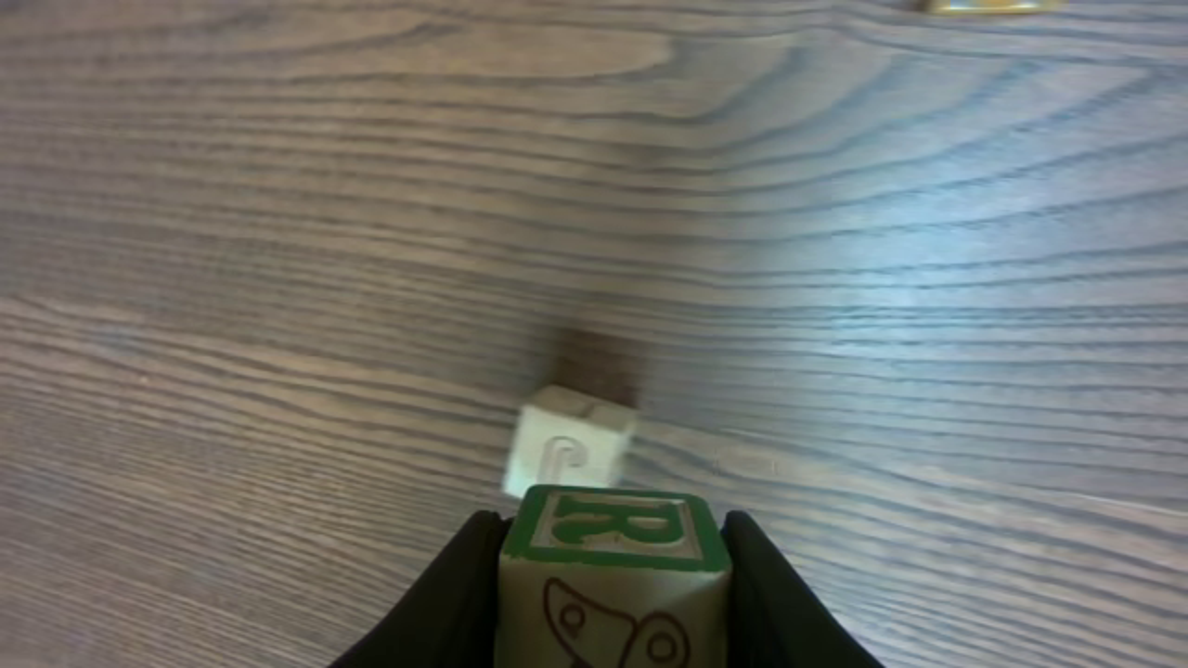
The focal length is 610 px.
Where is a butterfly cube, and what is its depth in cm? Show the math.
Position in the image: (613, 557)
Edge pixels: (500, 577), (728, 577)
Size in pixels = 728 - 500 = 228 px
True size ≈ 2.8 cm
Distance from the camera = focal length · true size / size in pixels = 610 · 2.8 / 228 = 7.5 cm
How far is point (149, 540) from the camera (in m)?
0.25
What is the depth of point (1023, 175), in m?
0.17
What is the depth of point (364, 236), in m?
0.21
